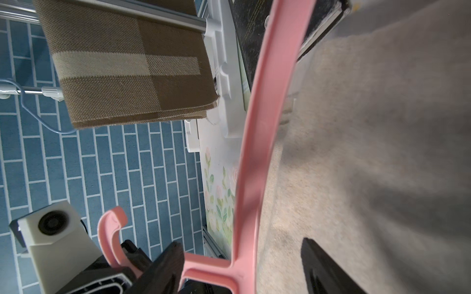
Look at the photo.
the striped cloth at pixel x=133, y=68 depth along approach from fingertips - 21.7 centimeters
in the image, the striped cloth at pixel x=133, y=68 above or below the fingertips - above
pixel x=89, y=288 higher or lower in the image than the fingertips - lower
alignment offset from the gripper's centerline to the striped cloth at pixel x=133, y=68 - 16.3 centimeters left, 8.2 centimeters up
